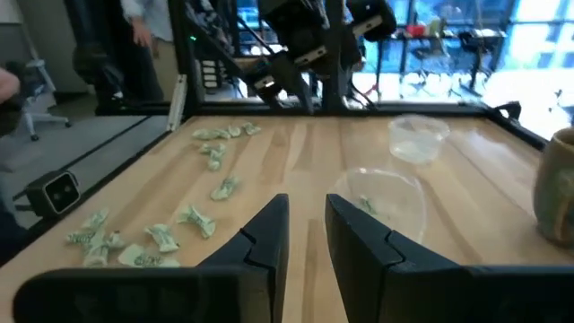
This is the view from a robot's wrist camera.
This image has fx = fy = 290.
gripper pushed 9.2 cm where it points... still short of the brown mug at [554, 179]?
yes

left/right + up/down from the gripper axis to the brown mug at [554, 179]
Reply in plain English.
The sideways and vertical offset from the gripper's axis to the brown mug at [554, 179] is 25.5 cm right and 6.2 cm down.

